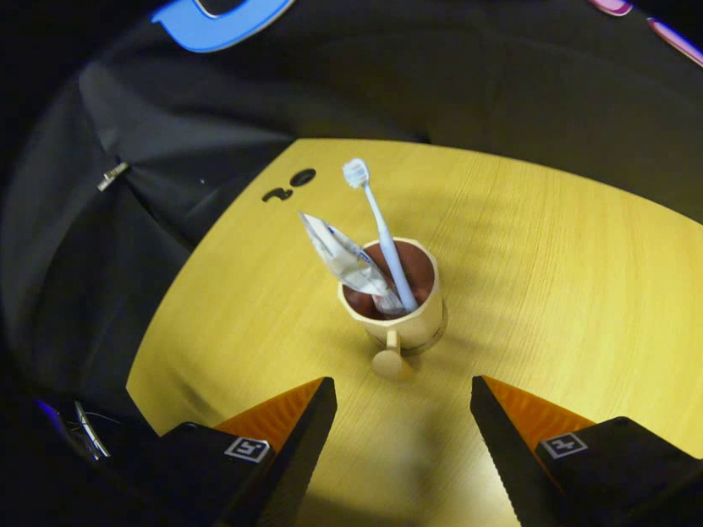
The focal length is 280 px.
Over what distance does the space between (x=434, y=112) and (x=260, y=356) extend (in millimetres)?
443

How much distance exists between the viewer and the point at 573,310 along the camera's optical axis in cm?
22.4

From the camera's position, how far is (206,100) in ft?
1.261

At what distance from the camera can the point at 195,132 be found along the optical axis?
1.614 ft

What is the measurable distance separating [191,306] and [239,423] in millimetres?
405

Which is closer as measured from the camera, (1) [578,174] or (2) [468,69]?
(2) [468,69]

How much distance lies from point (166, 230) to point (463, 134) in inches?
31.19

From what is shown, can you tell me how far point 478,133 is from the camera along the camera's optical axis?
1.039 feet

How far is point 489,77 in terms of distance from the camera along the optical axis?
0.203 meters

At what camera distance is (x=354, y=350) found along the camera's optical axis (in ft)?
0.964

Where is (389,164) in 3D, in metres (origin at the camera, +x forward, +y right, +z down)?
(0.438, 0.060, -0.194)

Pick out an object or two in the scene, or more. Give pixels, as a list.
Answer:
- tube (348, 264)
- white toothbrush (379, 222)
- cup (410, 321)

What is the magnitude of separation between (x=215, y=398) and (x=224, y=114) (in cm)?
58.4

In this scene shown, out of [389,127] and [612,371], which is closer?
[612,371]

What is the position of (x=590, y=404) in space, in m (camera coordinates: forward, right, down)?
(0.162, 0.239, 0.172)

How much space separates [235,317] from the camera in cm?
37.6

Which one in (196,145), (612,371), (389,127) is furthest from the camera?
(196,145)

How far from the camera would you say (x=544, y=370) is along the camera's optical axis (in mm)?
207
